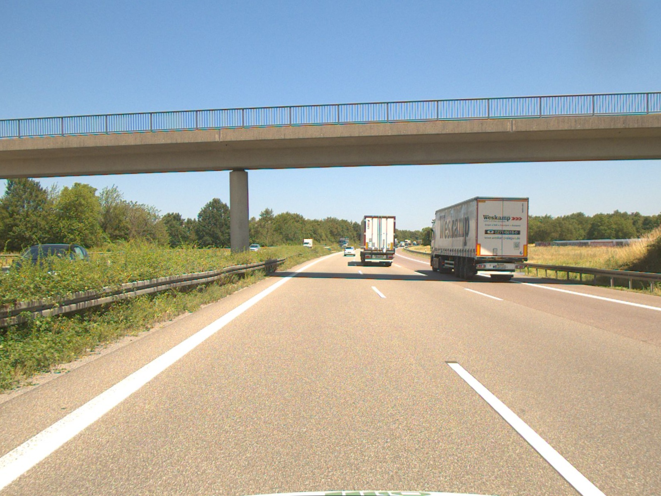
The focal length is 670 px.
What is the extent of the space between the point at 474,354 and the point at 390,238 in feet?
146

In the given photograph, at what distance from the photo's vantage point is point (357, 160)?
3427 centimetres

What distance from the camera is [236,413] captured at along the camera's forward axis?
6154 millimetres

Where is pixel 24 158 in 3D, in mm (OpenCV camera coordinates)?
(-16689, -4667, 36732)

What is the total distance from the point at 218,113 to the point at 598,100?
1817 centimetres

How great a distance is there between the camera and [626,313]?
1664 centimetres

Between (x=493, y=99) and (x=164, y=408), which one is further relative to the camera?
(x=493, y=99)

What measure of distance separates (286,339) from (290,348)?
0.98 m

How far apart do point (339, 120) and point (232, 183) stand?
7.14 metres

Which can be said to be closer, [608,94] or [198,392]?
[198,392]

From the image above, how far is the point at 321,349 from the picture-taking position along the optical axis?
32.8ft

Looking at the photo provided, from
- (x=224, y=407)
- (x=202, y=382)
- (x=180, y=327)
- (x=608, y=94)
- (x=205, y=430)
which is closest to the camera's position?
(x=205, y=430)

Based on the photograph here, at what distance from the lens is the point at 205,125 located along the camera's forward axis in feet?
110

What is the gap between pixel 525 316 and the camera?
15587mm

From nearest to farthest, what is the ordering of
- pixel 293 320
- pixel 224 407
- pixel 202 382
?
pixel 224 407, pixel 202 382, pixel 293 320

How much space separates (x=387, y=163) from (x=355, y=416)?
29.6m

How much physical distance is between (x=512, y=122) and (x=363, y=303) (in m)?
16.3

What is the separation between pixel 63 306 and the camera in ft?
35.9

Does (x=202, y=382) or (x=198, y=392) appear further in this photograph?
(x=202, y=382)

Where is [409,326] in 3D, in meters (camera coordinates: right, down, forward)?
(1.53, 1.46, 12.93)

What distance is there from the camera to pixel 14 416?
598cm

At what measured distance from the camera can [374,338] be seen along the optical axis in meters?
11.3

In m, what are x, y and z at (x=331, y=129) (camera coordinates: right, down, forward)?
(0.05, -5.45, 32.27)
